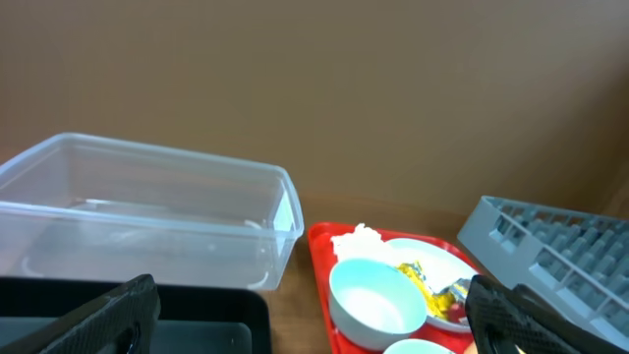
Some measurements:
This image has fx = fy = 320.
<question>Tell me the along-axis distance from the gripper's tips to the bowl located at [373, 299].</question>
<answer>24.2 centimeters</answer>
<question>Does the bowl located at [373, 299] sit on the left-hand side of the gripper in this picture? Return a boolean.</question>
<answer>False</answer>
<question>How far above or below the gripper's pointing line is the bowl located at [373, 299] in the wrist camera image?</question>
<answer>Down 26.2 centimeters</answer>
